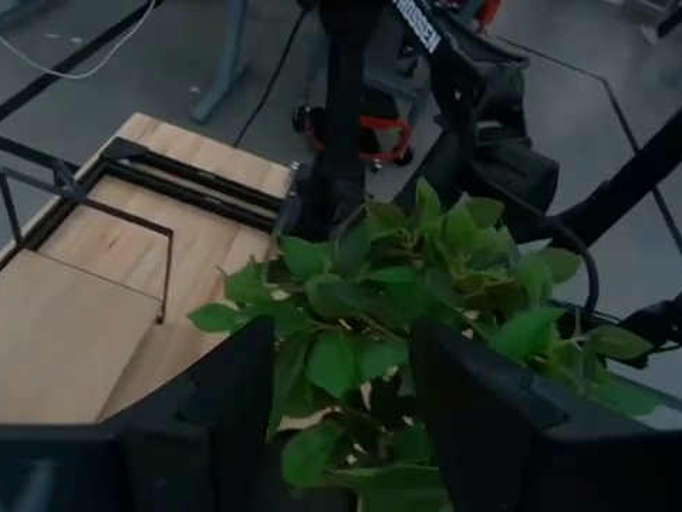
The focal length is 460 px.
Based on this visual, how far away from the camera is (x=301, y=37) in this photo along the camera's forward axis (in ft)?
10.582

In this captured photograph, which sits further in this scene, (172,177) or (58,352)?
(172,177)

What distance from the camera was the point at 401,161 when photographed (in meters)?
2.395

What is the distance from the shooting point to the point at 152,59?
8.255ft

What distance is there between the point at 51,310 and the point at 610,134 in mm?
3946

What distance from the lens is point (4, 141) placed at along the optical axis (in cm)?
179.8

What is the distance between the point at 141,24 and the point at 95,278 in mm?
2728

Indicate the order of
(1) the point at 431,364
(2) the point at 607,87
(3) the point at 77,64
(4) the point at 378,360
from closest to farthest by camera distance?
1. (1) the point at 431,364
2. (4) the point at 378,360
3. (3) the point at 77,64
4. (2) the point at 607,87

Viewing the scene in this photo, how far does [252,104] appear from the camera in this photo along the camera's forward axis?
251.0 centimetres

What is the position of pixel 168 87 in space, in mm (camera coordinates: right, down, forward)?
(-924, -901, 2397)

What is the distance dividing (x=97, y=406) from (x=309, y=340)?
37.3 centimetres

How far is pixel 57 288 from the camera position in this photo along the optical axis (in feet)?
1.797

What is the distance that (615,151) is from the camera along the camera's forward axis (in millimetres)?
3391

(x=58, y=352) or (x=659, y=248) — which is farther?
(x=659, y=248)

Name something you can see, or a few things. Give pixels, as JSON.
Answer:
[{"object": "plant", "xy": [417, 313]}]

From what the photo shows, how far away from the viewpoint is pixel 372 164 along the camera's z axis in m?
2.333

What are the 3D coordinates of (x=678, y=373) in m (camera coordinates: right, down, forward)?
(1.453, 0.508, 2.081)

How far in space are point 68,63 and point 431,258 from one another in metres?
2.659
